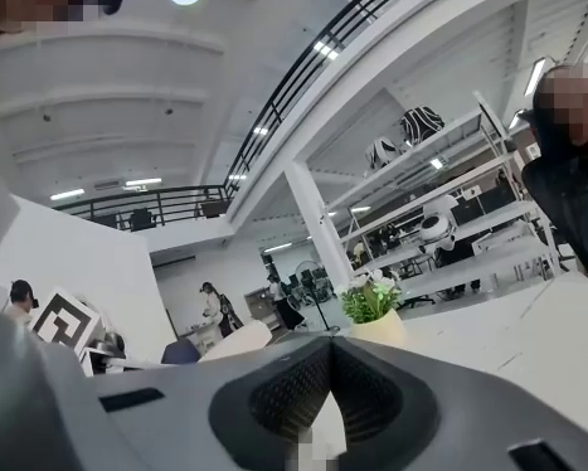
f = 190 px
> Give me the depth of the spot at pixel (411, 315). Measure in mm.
2106
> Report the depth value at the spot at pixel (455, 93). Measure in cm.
183.5
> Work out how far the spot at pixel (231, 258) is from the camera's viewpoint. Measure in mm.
5084
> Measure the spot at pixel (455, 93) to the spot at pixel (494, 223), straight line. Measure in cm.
241.9
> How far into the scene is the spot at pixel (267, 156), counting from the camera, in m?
2.668
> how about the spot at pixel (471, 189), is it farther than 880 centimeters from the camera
no
